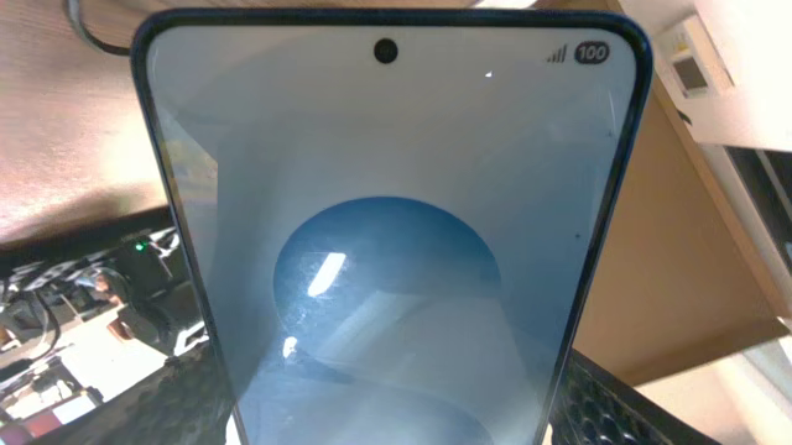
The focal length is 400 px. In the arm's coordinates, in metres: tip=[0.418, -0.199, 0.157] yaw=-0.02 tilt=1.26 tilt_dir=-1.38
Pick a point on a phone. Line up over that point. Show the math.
Phone: at (391, 144)
Spot straight below the gripper: (392, 365)
Error right in the picture ≈ 0.026 m
Error up in the picture ≈ 0.028 m
Picture right, in the arm's axes = (cos(yaw), sin(yaw)) = (cos(-0.02), sin(-0.02)) = (1.000, -0.020)
Picture up, in the arm's axes = (-sin(yaw), cos(yaw)) = (0.020, 1.000)
Move = error right × picture right + error up × picture up = 0.026 × (1.000, -0.020) + 0.028 × (0.020, 1.000) = (0.027, 0.027) m
Goal = tip + move = (0.418, -0.199) + (0.027, 0.027) = (0.445, -0.172) m
Length of the move = √(0.027² + 0.027²) = 0.038 m
Lined up to begin with (within 0.02 m)? 0.038 ≥ 0.02, so no
